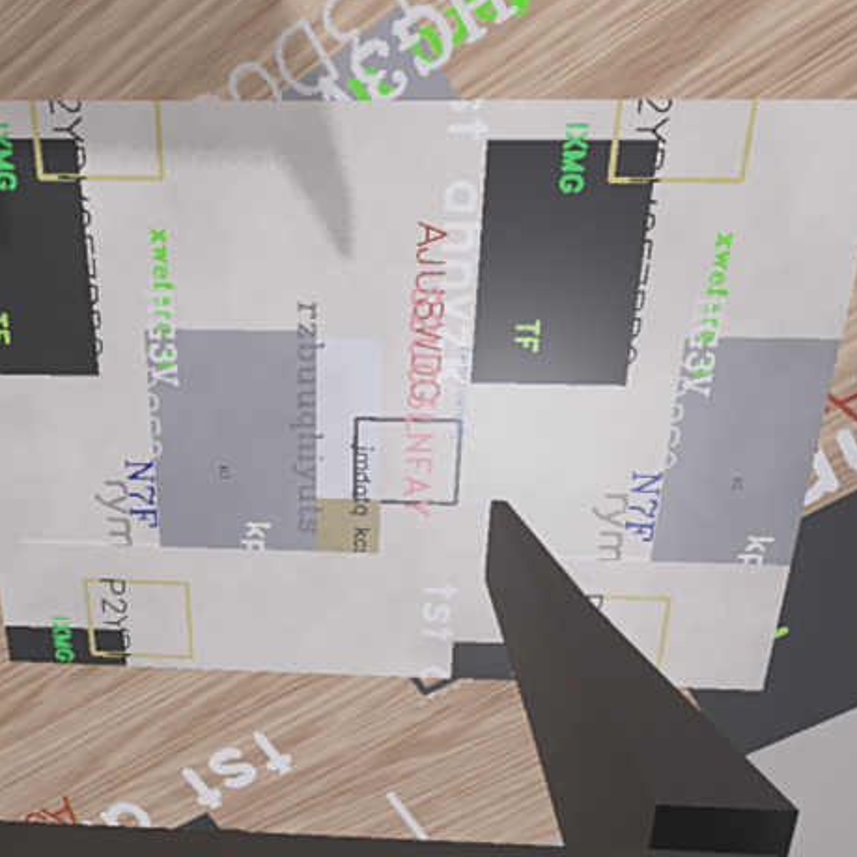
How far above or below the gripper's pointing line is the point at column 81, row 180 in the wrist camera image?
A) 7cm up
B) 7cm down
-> A)
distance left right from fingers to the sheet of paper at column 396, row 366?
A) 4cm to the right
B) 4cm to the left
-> A)
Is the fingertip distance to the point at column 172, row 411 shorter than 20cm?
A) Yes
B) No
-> A)
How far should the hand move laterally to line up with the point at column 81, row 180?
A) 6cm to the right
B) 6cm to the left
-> B)
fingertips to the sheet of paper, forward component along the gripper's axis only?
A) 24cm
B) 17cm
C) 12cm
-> C)
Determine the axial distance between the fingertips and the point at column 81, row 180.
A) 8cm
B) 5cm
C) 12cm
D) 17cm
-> C)
